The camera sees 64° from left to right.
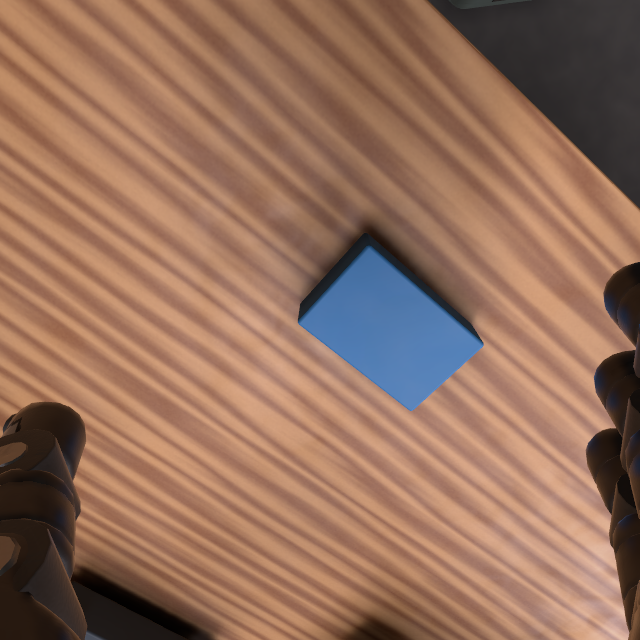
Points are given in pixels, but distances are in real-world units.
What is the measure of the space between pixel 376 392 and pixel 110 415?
18.0 cm

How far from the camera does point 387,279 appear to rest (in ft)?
0.908

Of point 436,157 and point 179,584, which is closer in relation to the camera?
point 436,157

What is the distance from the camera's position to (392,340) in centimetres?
29.1

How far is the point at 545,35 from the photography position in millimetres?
940

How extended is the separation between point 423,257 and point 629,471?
213 mm

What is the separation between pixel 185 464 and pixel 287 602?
0.153m

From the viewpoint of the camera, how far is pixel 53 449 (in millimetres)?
113

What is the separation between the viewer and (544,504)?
373 millimetres

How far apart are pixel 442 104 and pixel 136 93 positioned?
161 millimetres

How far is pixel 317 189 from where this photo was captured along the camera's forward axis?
0.288m

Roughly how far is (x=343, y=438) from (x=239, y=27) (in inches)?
9.97

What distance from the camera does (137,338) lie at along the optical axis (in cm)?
32.6

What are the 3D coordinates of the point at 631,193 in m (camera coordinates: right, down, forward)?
(0.633, -0.257, 1.047)

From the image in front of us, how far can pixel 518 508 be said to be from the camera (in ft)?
1.231

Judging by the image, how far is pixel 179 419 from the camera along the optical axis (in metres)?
0.349

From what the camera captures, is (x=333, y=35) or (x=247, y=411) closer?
(x=333, y=35)

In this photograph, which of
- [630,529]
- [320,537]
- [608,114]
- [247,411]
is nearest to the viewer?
[630,529]

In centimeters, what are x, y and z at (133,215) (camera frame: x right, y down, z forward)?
(-10.7, -6.0, 29.5)

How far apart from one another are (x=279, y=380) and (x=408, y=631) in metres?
0.258

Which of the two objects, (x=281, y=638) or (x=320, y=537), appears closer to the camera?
(x=320, y=537)

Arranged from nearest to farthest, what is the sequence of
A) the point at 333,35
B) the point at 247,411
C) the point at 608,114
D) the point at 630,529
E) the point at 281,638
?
the point at 630,529 → the point at 333,35 → the point at 247,411 → the point at 281,638 → the point at 608,114

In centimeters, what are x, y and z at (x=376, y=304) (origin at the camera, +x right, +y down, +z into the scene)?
(3.1, -0.9, 28.2)
